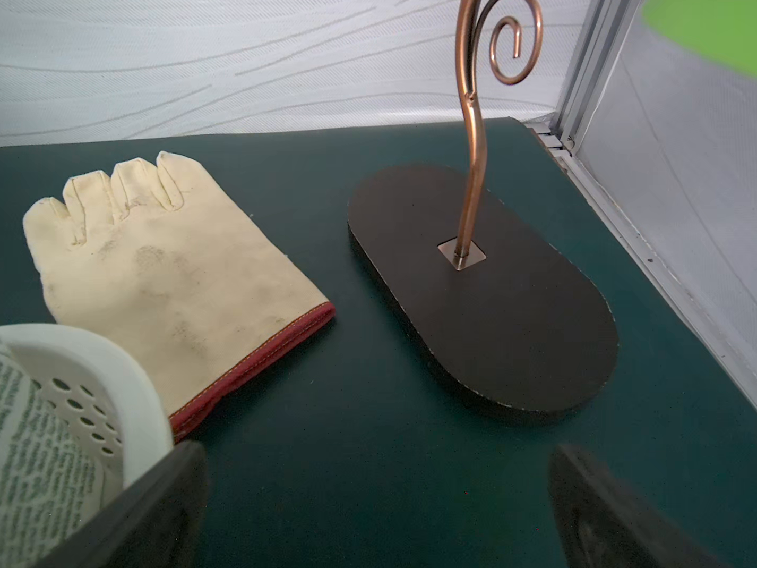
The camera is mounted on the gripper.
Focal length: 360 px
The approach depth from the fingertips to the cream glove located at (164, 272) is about 15.7 cm.
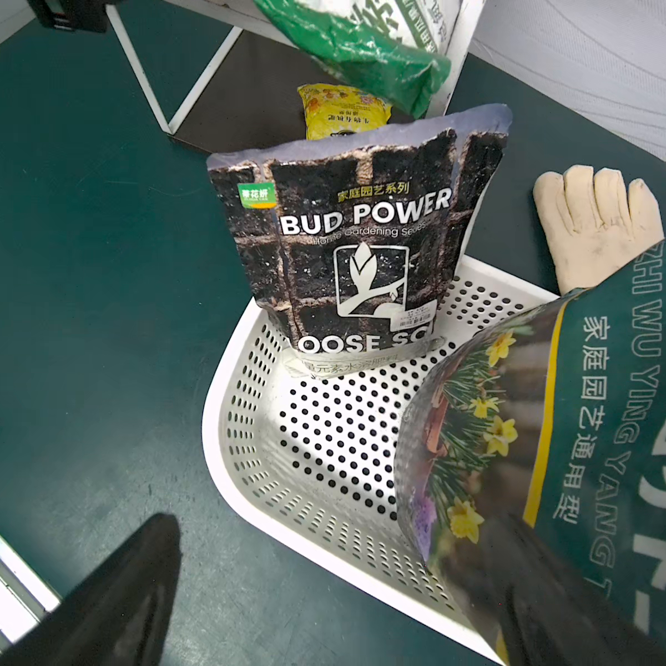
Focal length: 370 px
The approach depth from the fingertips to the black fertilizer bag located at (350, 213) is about 16.8 cm.
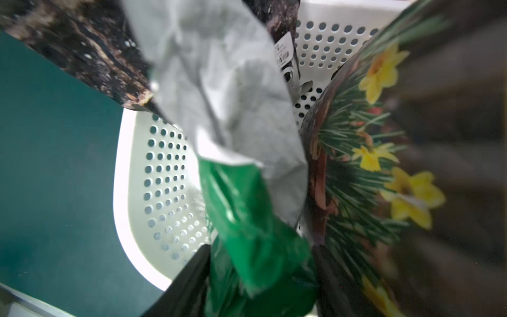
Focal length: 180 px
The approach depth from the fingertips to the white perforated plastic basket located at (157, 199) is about 7.4 cm.
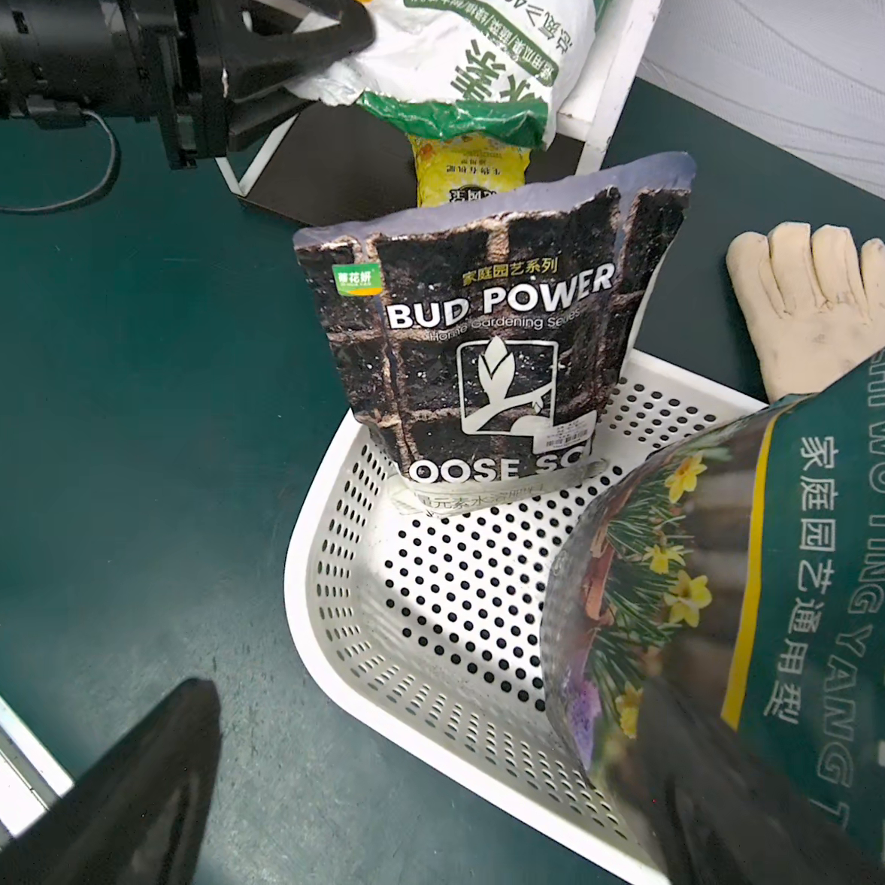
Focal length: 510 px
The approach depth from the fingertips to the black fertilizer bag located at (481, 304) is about 17.0 cm.
